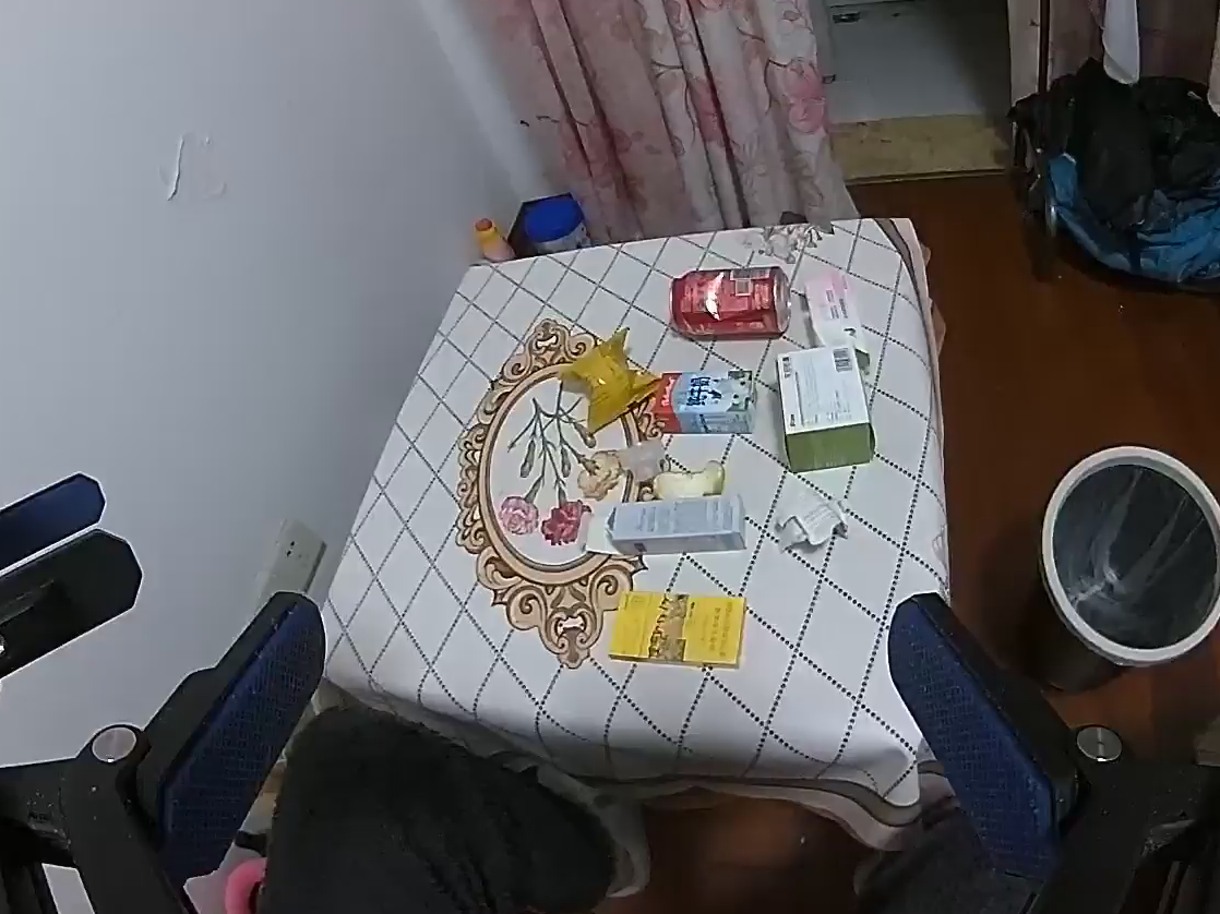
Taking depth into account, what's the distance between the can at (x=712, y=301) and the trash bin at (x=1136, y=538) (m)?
They're about 0.626 m apart.

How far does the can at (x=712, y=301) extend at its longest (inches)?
4.4 in or so.

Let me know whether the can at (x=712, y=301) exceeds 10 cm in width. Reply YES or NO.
NO

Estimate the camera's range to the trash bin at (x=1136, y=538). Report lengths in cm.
About 64.3 cm from the camera.

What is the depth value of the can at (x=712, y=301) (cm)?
The depth is 63.4 cm.

